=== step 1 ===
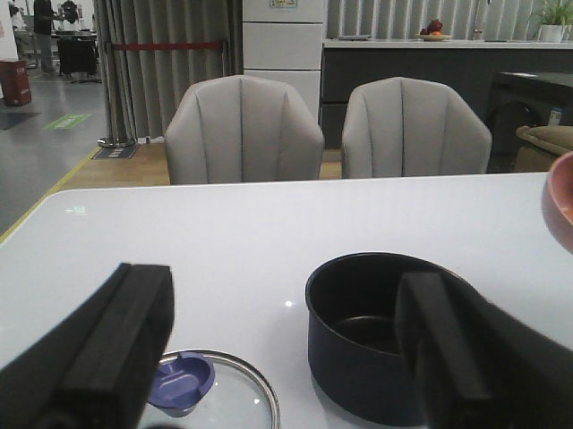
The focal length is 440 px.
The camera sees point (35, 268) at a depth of 62 cm.
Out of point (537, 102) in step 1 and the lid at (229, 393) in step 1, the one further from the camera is point (537, 102) in step 1.
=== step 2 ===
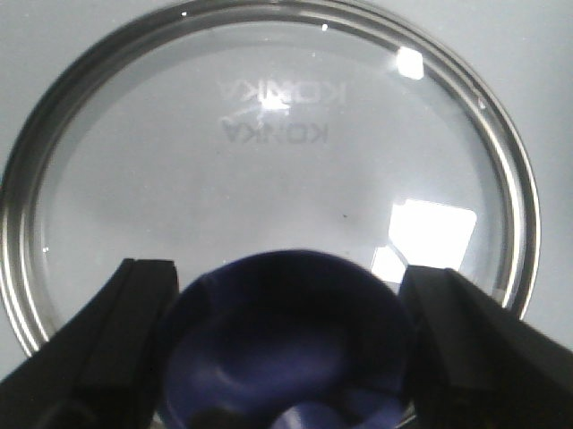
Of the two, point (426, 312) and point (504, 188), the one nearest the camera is point (426, 312).
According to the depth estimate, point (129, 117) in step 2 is 14 cm from the camera.
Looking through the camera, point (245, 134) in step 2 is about 14 cm away.
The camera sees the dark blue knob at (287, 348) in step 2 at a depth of 9 cm.
